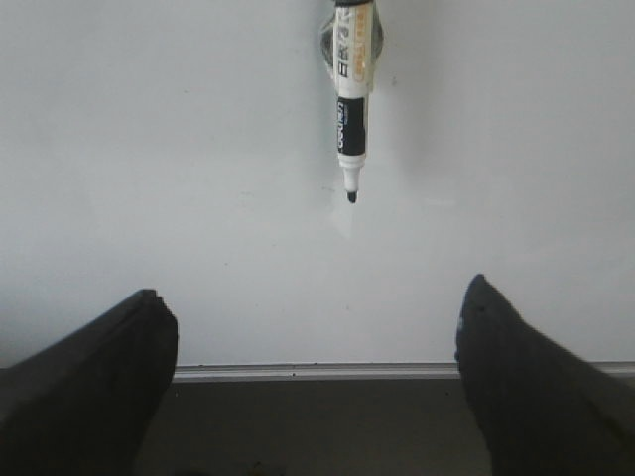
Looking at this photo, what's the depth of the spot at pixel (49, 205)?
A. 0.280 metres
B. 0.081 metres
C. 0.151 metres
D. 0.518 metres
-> A
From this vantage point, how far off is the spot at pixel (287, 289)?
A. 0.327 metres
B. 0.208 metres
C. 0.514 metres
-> A
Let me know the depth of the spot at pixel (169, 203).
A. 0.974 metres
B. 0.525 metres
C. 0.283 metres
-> C
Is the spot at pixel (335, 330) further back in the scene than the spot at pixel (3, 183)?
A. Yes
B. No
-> A
